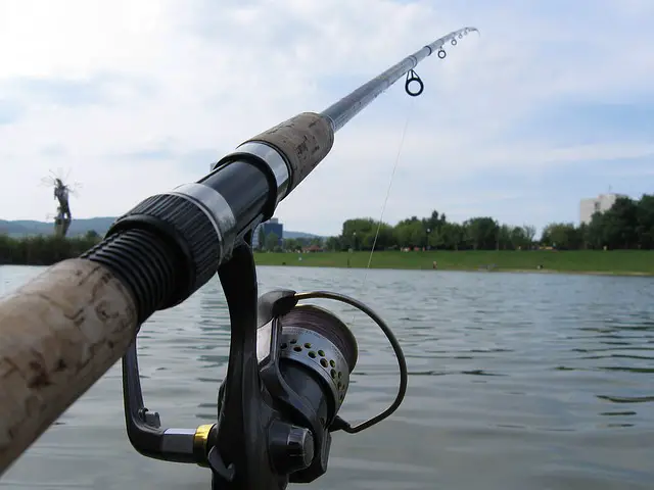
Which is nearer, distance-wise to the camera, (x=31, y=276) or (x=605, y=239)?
(x=31, y=276)

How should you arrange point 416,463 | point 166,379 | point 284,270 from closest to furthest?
1. point 416,463
2. point 166,379
3. point 284,270

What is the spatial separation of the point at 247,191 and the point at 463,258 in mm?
62196

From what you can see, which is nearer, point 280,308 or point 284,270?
point 280,308

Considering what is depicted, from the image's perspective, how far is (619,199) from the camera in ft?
244

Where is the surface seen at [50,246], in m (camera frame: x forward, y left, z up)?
(27.25, 10.24, -0.06)

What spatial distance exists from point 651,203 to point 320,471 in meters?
78.2

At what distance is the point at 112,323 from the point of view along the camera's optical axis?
30.4 inches

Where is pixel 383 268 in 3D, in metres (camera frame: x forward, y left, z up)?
(52.53, -4.05, -1.71)

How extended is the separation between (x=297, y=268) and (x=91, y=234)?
21273mm

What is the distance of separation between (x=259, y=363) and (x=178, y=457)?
27 centimetres

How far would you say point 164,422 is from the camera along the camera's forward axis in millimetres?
4438

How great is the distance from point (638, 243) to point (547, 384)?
236 feet

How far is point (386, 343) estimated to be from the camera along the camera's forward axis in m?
7.84

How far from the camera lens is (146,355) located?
7.04 m

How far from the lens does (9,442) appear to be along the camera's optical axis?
592 millimetres

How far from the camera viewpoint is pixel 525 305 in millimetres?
15383

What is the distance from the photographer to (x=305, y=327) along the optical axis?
177 cm

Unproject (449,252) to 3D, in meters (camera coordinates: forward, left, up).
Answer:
(67.56, -11.21, -0.70)

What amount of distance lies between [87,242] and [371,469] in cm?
2085

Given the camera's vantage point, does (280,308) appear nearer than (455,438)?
Yes

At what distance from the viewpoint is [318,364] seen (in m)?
1.67

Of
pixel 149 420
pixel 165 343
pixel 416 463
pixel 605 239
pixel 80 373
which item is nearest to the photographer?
pixel 80 373
